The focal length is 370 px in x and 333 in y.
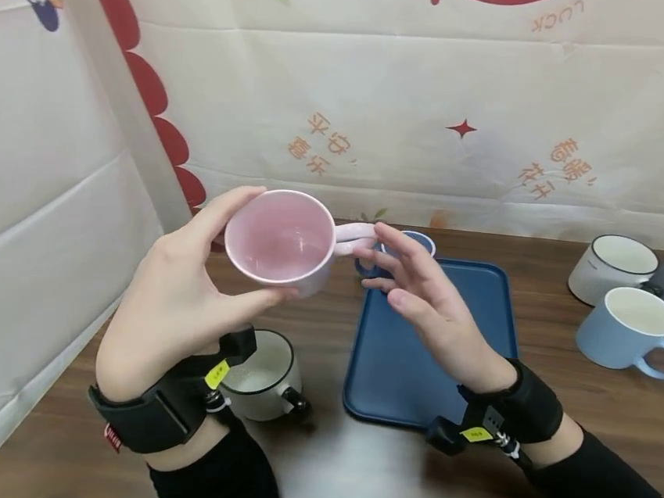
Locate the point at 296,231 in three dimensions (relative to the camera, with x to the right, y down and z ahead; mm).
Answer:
(-30, -17, 327)

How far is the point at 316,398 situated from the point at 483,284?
1.022 feet

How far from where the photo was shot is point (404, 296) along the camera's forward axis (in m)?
0.261

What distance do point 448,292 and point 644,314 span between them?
315mm

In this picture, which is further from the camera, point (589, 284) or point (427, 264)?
point (589, 284)

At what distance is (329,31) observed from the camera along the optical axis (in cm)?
48.6

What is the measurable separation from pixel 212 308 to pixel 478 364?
0.635ft

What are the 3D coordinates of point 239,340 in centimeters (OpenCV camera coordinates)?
(-7.1, 7.8, 29.1)

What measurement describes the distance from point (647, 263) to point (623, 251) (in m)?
0.033

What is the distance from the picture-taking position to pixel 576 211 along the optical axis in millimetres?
610

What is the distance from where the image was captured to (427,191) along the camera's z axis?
64.7 cm

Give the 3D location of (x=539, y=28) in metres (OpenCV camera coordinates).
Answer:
(0.246, -0.292, 0.430)

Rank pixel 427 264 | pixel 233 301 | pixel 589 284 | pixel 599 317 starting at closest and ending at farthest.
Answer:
1. pixel 233 301
2. pixel 427 264
3. pixel 599 317
4. pixel 589 284

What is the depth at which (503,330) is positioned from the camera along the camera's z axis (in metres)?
0.500

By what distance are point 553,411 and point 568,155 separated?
1.451ft

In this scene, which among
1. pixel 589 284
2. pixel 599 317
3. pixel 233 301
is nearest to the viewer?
pixel 233 301

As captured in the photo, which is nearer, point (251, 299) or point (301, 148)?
point (251, 299)

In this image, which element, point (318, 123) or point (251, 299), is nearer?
point (251, 299)

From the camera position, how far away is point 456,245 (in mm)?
647

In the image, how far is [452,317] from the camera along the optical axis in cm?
26.9

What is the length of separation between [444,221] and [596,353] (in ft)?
1.110

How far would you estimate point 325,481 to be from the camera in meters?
0.393

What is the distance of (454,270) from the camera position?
1.894 ft
